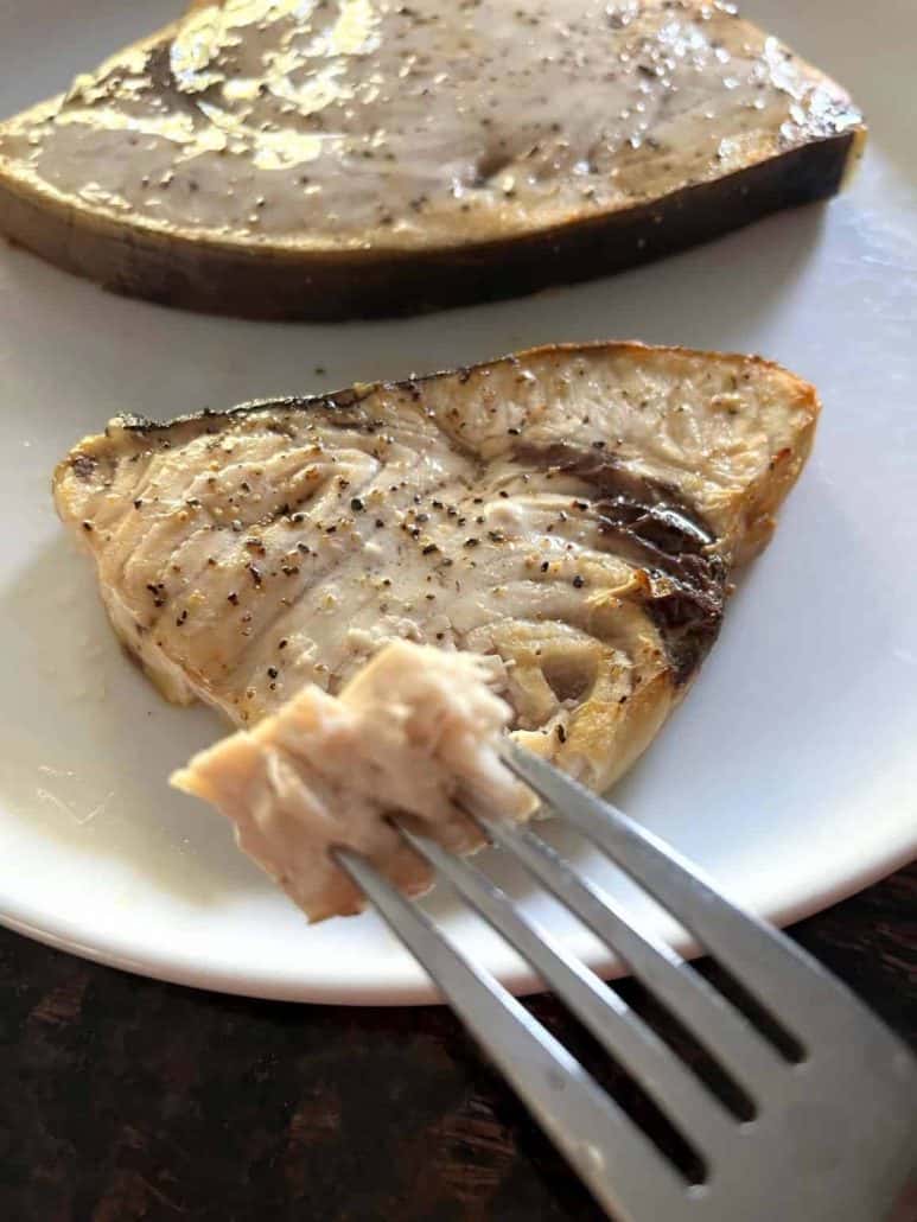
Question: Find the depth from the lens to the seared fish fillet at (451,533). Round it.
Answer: approx. 0.29 m

